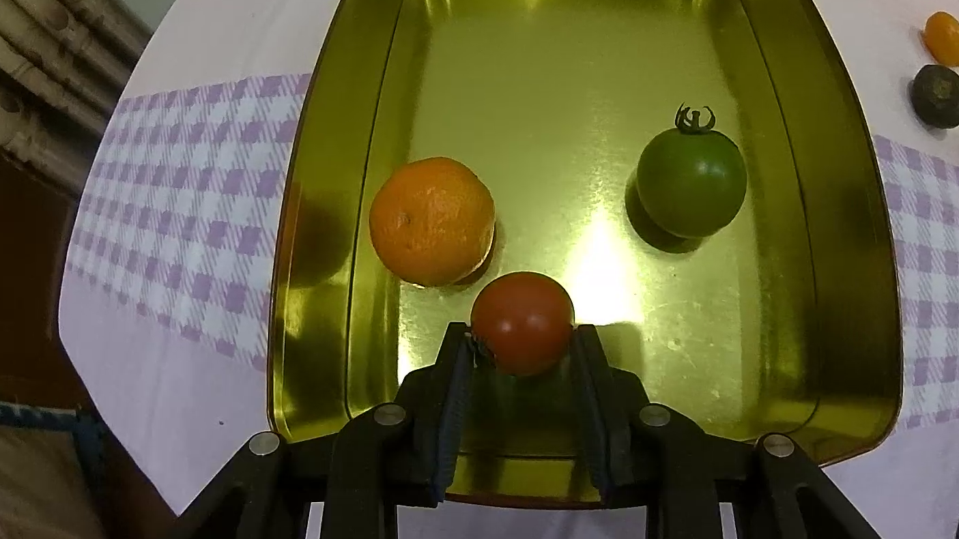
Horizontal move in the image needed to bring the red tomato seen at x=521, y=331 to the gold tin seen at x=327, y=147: left.
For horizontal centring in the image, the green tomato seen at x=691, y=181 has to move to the left.
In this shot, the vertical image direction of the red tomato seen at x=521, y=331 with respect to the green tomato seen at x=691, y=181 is down.
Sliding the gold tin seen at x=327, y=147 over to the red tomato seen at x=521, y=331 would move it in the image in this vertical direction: down.
